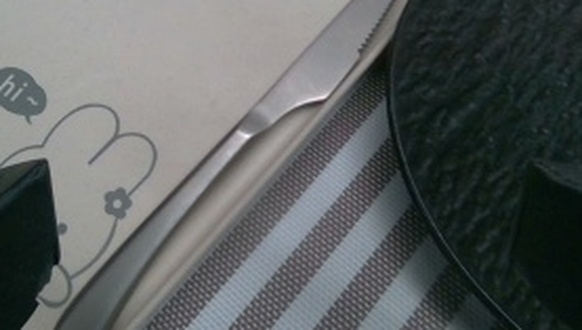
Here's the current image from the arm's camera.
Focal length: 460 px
**Point (404,265) is how far from the camera, in centimeters? Round it. Digits only.**
18

**please estimate depth for the knife seen at (236,148)
Answer in centimeters. Round it. Digits only. Answer 'absent' if you can't see it.**
18

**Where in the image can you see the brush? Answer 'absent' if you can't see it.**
absent

